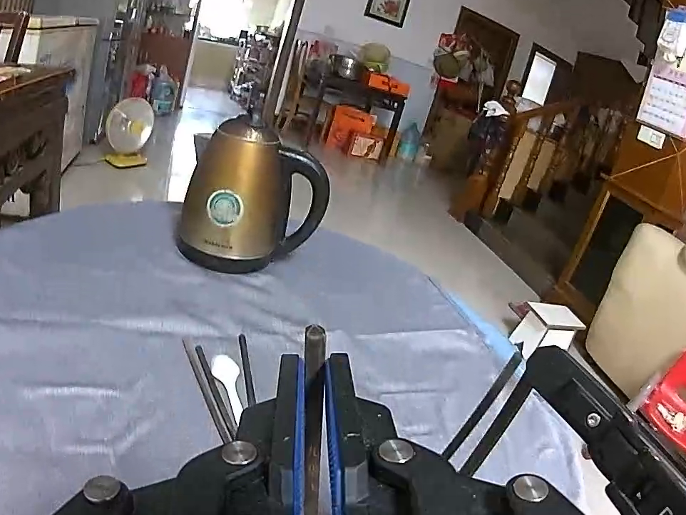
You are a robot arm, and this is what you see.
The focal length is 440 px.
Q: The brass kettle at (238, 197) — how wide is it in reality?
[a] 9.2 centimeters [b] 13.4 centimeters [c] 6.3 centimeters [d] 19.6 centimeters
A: d
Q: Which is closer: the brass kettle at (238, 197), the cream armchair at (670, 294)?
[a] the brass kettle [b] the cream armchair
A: a
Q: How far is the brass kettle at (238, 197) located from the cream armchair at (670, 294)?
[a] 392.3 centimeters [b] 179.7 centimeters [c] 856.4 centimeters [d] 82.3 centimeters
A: b
